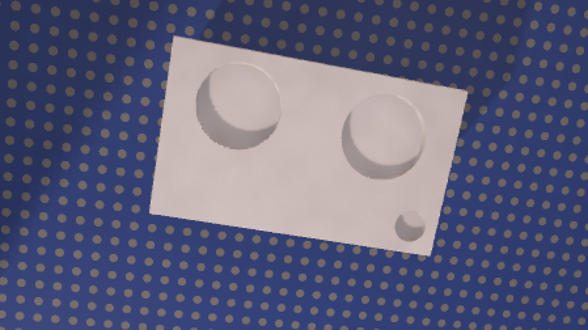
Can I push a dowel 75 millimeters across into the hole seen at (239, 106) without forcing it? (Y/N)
N
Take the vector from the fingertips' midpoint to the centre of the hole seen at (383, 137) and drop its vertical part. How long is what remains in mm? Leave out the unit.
66
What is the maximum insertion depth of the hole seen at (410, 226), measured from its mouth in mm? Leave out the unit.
5
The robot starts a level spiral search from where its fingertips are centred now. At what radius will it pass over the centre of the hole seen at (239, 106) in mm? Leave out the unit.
62
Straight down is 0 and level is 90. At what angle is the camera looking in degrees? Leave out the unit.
9
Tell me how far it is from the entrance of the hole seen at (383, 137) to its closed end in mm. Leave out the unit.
5
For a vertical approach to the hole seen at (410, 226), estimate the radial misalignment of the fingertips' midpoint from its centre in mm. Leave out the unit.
65
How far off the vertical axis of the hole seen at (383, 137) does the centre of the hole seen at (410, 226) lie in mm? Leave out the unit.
47
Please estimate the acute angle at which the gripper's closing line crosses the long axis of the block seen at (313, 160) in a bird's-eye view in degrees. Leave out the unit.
10
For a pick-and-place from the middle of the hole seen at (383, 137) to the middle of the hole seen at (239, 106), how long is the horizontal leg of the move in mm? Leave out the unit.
72
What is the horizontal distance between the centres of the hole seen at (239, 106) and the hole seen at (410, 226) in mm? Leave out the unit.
104
